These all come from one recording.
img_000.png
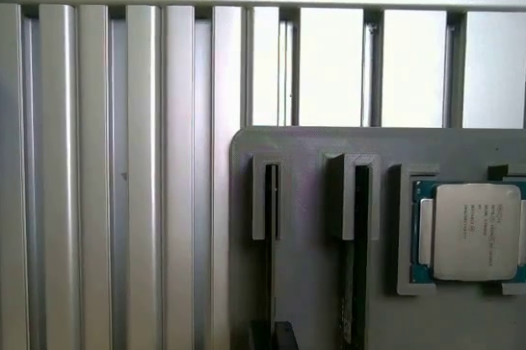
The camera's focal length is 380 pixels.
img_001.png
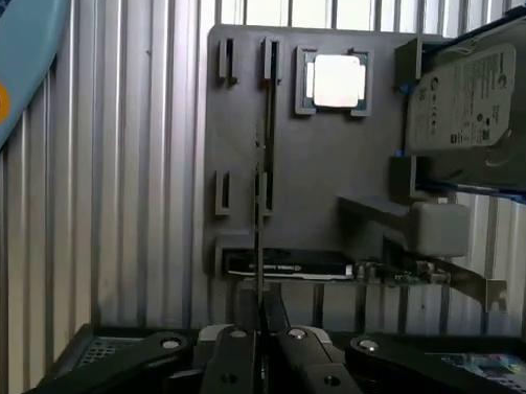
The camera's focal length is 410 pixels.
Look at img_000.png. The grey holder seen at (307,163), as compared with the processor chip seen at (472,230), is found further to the left in the image.
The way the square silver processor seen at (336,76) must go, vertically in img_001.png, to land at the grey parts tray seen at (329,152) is down.
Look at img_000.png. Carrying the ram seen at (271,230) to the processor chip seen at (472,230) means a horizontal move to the right in the frame.
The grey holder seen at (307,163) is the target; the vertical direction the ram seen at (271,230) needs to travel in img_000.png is up.
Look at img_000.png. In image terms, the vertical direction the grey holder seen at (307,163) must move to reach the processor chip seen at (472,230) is down.
